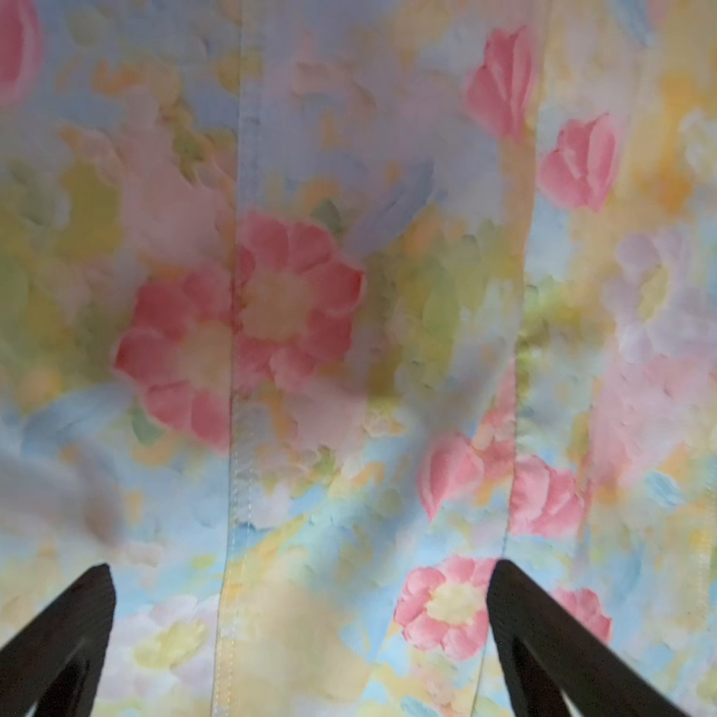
[request] How far is the cloth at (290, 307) from the end effector fingertips? A rough figure will do.
[reply] Around 7 cm.
